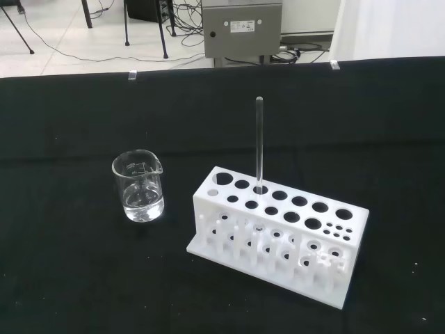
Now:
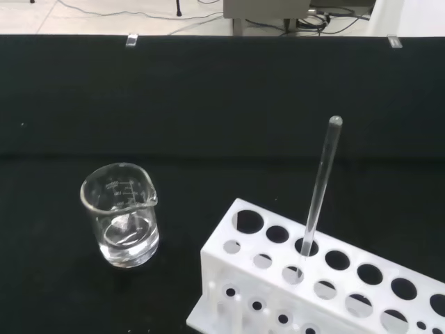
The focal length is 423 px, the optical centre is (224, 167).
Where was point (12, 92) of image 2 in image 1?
[45, 117]
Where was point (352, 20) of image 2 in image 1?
[320, 53]
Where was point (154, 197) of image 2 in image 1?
[160, 168]
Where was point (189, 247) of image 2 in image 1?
[186, 207]
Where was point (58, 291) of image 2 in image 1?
[98, 239]
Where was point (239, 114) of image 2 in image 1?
[217, 122]
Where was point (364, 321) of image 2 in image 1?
[294, 224]
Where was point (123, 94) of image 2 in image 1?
[129, 113]
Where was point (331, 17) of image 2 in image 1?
[301, 52]
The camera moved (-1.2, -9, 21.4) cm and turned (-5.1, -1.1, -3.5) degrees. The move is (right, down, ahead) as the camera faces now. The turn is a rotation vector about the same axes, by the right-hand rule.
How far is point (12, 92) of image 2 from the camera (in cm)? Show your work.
Same point in image 1: (45, 117)
Lens distortion: small
Without the rotation = (45, 117) rotated by (5.1, 1.1, 3.5) degrees = (56, 68)
Parallax in x = 56 - 12 = 44 px
Pixels from centre = 56 - 224 = -168 px
Depth = (focal length * move right - pixels from centre * move ahead) / parallax = (423 * (-1.2) - (-168) * 21.4) / 44 = (-507.6 - (-3595.2)) / 44 = 3087.6 / 44 = 70.2 cm
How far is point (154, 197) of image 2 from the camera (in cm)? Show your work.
Same point in image 1: (160, 168)
Lens distortion: small
Without the rotation = (160, 168) rotated by (5.1, 1.1, 3.5) degrees = (169, 127)
Parallax in y = 127 - 197 = -70 px
Pixels from centre = 127 - 167 = -40 px
Depth = (focal length * move down - pixels from centre * move ahead) / parallax = (423 * (-9) - (-40) * 21.4) / (-70) = (-3807 - (-856)) / (-70) = -2951 / (-70) = 42.2 cm
